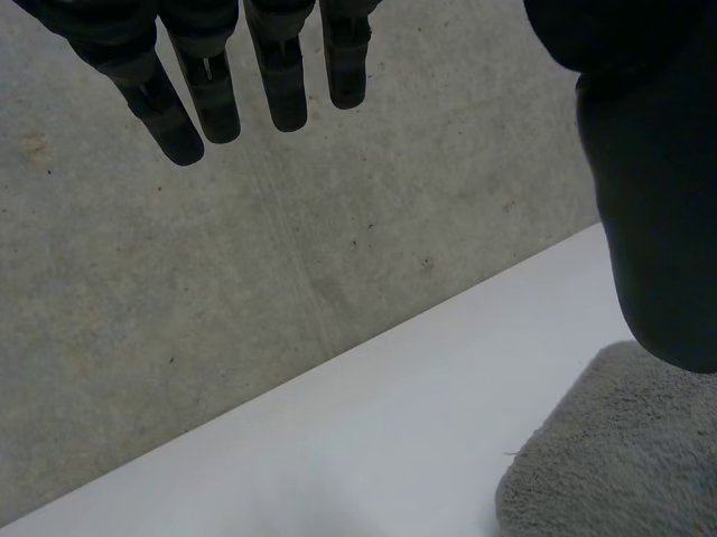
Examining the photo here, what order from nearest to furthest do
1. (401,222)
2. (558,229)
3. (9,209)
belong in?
1. (9,209)
2. (401,222)
3. (558,229)

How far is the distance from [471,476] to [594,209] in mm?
763

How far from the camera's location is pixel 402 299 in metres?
0.727

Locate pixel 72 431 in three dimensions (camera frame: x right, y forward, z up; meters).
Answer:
(-0.356, 0.540, -0.198)

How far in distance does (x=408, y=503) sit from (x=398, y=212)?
1.582 feet

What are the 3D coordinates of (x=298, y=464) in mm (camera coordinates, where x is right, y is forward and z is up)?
(-58, 419, -185)

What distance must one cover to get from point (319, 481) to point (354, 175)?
0.453m

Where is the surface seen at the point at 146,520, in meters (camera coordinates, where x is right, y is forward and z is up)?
(-0.204, 0.416, -0.238)

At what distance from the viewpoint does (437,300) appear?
753 millimetres

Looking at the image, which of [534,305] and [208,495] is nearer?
[208,495]

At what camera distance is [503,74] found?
800mm

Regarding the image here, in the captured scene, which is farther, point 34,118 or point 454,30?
point 454,30

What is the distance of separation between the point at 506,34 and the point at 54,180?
768 millimetres

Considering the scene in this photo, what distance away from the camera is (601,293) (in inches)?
22.44

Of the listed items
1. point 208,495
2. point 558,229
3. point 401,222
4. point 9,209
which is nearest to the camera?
point 208,495

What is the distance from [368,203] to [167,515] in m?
0.484

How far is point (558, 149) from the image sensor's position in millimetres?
861

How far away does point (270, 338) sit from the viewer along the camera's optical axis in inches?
25.14

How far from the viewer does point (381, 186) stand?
2.311 feet

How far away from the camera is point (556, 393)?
38.7 centimetres

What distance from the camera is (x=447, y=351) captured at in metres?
0.550

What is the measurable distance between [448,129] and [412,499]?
2.001 feet
